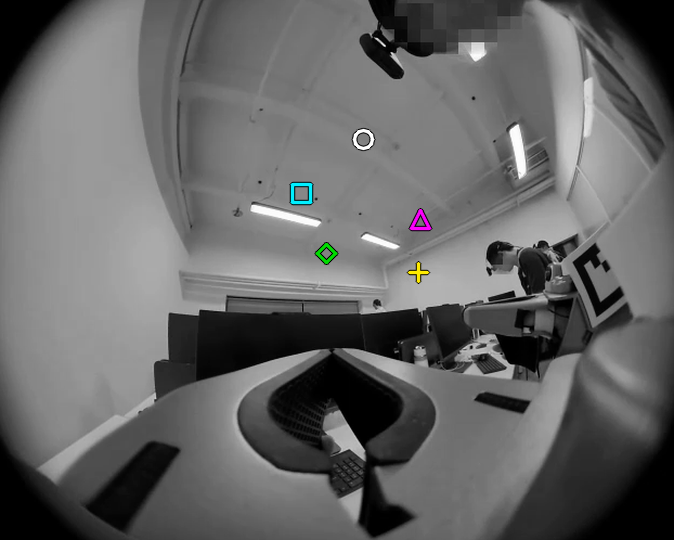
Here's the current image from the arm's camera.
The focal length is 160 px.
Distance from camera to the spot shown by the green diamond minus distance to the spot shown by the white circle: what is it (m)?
The spot shown by the green diamond is farther by 2.31 metres.

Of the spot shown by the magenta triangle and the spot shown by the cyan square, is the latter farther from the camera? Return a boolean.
false

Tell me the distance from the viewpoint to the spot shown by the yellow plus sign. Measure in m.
I'd estimate 4.15 metres.

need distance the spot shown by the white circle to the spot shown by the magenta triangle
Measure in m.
About 2.59 metres, straight-line.

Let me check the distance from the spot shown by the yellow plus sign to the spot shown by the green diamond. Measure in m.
Best guess: 2.53 metres.

